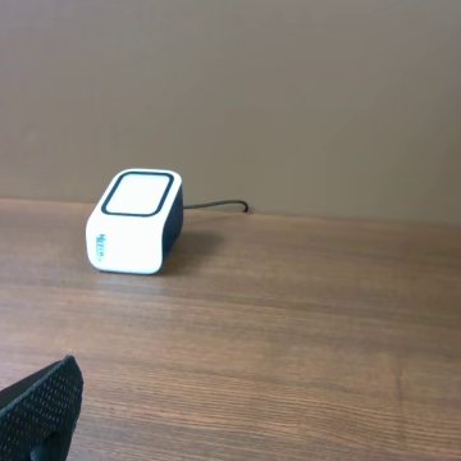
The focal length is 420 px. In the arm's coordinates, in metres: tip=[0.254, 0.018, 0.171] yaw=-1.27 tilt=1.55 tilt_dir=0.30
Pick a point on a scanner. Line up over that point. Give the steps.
Scanner: at (136, 220)
Going straight down, the gripper lands: below the picture
Offset right in the picture ≈ -0.160 m
Offset up in the picture ≈ 0.350 m
Picture right, in the arm's axes = (cos(yaw), sin(yaw)) = (cos(-1.27), sin(-1.27)) = (0.296, -0.955)
Picture up, in the arm's axes = (-sin(yaw), cos(yaw)) = (0.955, 0.296)
Move = offset right × picture right + offset up × picture up = -0.160 × (0.296, -0.955) + 0.350 × (0.955, 0.296) = (0.287, 0.256) m
New position = tip + move = (0.254, 0.018) + (0.287, 0.256) = (0.541, 0.274) m
Distance to move = √(0.287² + 0.256²) = 0.385 m
Lined up before the move (within 0.02 m)? 0.385 ≥ 0.02, so no
